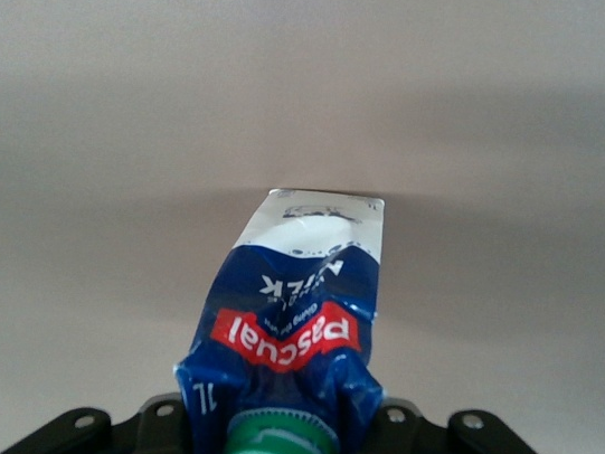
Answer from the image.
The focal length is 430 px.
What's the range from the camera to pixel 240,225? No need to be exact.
30 cm

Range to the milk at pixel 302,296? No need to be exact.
13 cm

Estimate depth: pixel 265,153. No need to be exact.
27 cm

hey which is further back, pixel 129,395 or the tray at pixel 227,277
The camera can't see the tray from here.

